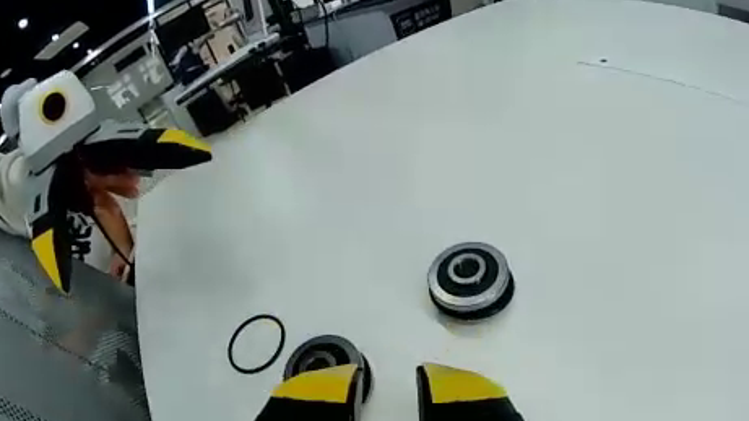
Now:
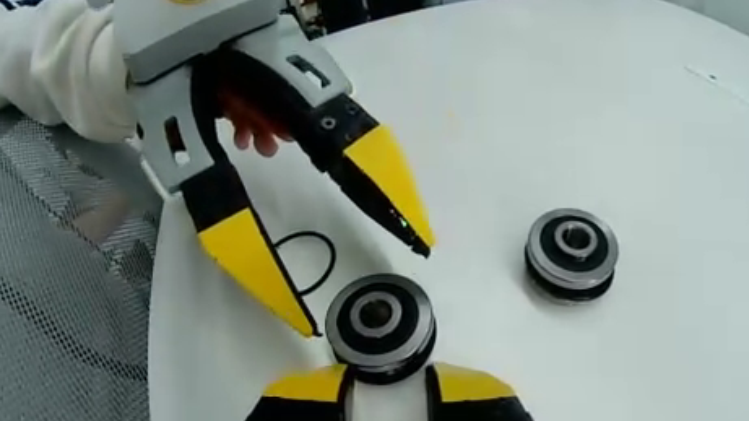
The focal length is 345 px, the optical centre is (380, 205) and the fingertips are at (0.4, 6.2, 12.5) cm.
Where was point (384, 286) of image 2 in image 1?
[320, 346]
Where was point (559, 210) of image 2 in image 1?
[450, 248]
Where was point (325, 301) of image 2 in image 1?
[280, 369]
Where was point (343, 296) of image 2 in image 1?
[292, 361]
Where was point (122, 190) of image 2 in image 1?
[91, 306]
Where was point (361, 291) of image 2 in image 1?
[304, 354]
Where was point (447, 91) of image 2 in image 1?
[350, 161]
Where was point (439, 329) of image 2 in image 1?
[373, 368]
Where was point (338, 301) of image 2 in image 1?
[289, 366]
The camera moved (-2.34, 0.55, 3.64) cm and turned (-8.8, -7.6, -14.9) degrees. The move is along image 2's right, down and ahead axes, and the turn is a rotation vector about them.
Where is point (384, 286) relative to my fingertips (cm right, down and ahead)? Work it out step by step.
In image 1: (320, 346)
Lens distortion: too large to triangulate
Depth ~ 13.3 cm
Right of the camera = (x - centre x) * depth / focal length = (384 - 380) * 13.3 / 345 = 0.2 cm
Down from the camera = (y - centre y) * depth / focal length = (286 - 205) * 13.3 / 345 = 3.1 cm
From the fingertips = (right, down, depth) - fingertips = (0.2, 3.1, 13.3) - (0.4, 6.2, 12.5) = (-0.2, -3.1, 0.8) cm
Is that point where the fingertips would close? no
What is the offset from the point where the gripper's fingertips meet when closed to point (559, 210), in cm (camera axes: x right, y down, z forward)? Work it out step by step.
In image 1: (450, 248)
Lens distortion: too large to triangulate
Depth ~ 14.2 cm
Right of the camera ~ 8.2 cm
Down from the camera ~ 0.2 cm
From the fingertips = (right, down, depth) - fingertips = (8.2, 0.2, 14.2) - (0.4, 6.2, 12.5) = (7.8, -6.0, 1.7) cm
Is that point where the fingertips would close? no
